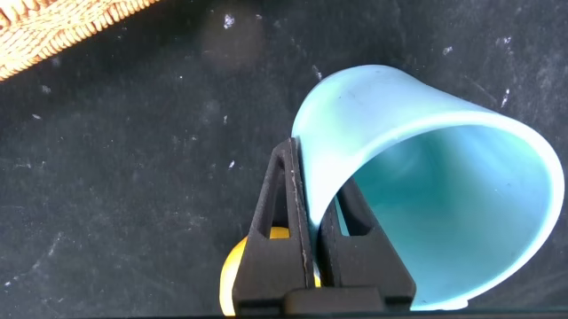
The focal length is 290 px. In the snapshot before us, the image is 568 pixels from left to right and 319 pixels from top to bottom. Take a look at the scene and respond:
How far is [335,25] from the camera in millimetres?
155

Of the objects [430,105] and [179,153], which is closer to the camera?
[430,105]

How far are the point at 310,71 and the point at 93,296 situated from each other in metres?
0.21

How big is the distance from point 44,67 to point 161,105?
0.06 metres

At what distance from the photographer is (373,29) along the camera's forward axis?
158mm

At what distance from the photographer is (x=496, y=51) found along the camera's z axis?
0.17 m

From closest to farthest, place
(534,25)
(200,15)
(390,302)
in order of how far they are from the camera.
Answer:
(390,302) → (200,15) → (534,25)

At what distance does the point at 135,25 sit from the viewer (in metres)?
0.14

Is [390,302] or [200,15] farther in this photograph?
[200,15]

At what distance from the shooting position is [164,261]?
0.643 ft

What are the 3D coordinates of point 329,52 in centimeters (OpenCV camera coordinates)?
(2.9, -5.9, 16.0)

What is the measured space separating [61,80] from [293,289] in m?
0.16

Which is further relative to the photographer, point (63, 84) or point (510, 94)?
point (510, 94)

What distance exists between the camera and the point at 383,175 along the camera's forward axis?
0.496 ft

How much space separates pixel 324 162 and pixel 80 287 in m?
0.21

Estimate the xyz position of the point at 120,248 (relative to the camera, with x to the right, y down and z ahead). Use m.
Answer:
(-0.105, 0.060, 0.189)

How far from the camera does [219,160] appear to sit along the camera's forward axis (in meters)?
0.17

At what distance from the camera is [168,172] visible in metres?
0.17

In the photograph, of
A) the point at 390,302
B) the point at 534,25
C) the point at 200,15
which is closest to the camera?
the point at 390,302

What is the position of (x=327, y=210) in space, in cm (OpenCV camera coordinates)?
(1.4, 1.4, 7.9)

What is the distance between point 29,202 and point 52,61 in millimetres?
87

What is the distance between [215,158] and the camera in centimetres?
17.4

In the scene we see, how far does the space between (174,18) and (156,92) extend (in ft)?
0.13
